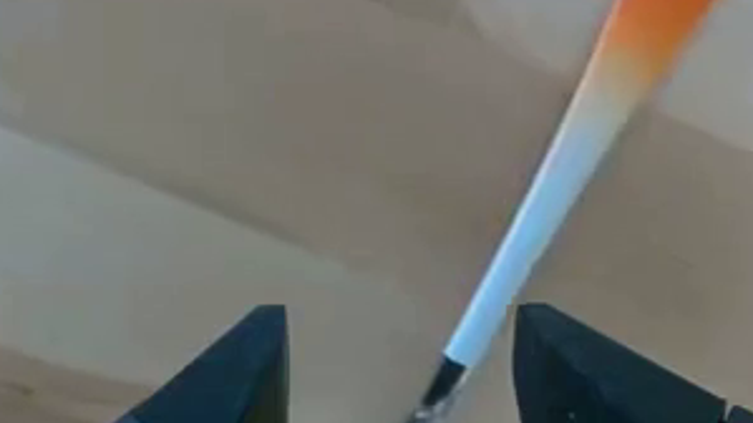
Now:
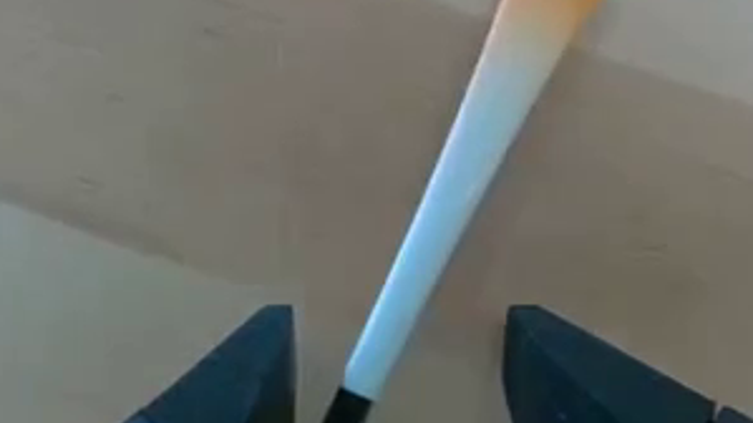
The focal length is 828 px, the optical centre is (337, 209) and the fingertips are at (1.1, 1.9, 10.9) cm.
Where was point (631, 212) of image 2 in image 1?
[677, 234]
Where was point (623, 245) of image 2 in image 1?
[669, 259]
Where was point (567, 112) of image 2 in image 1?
[633, 155]
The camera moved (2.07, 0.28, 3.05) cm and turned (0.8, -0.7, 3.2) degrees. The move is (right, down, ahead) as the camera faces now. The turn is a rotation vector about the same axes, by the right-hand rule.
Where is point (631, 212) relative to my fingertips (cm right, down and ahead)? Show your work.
Same point in image 1: (677, 234)
Lens distortion: small
Without the rotation = (677, 234) rotated by (-0.8, 0.7, -3.2) degrees = (690, 226)
Disparity in x = 690 - 631 = 59 px
Pixels from centre = 690 - 337 = 353 px
Depth = (focal length * move right - pixels from centre * move ahead) / disparity = (828 * 2.07 - 353 * 3.05) / 59 = (1713.96 - 1076.65) / 59 = 637.31 / 59 = 10.8 cm
Right of the camera = (x - centre x) * depth / focal length = (631 - 337) * 10.8 / 828 = 3.8 cm
Down from the camera = (y - centre y) * depth / focal length = (212 - 209) * 10.8 / 828 = 0.0 cm
From the fingertips = (right, down, depth) - fingertips = (3.8, 0.0, 10.8) - (1.1, 1.9, 10.9) = (2.7, -1.9, -0.1) cm
Would closing now pinch that exact spot? maybe
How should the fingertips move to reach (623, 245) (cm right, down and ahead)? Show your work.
Same point in image 1: (669, 259)
Lens distortion: small
Without the rotation = (669, 259) rotated by (-0.8, 0.7, -3.2) degrees = (684, 252)
Disparity in x = 684 - 623 = 61 px
Pixels from centre = 684 - 337 = 347 px
Depth = (focal length * move right - pixels from centre * move ahead) / disparity = (828 * 2.07 - 347 * 3.05) / 61 = (1713.96 - 1058.35) / 61 = 655.61 / 61 = 10.7 cm
Right of the camera = (x - centre x) * depth / focal length = (623 - 337) * 10.7 / 828 = 3.7 cm
Down from the camera = (y - centre y) * depth / focal length = (245 - 209) * 10.7 / 828 = 0.5 cm
From the fingertips = (right, down, depth) - fingertips = (3.7, 0.5, 10.7) - (1.1, 1.9, 10.9) = (2.6, -1.4, -0.2) cm
Would closing now pinch that exact spot? maybe
